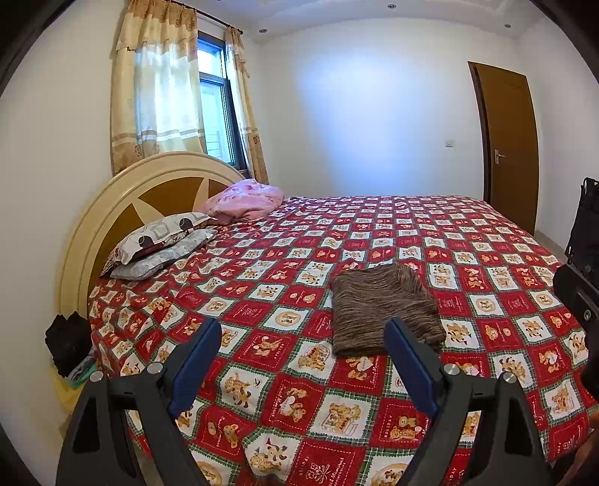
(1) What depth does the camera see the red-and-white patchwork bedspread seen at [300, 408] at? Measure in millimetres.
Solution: Approximately 269 mm
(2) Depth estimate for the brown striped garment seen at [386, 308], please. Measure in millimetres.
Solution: Approximately 401 mm
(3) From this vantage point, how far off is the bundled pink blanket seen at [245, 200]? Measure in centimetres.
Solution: Approximately 135.9 cm
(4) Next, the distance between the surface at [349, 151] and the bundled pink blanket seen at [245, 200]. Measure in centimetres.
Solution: Approximately 133.8 cm
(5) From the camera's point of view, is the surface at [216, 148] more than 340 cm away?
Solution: No
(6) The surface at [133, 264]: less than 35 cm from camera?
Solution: No
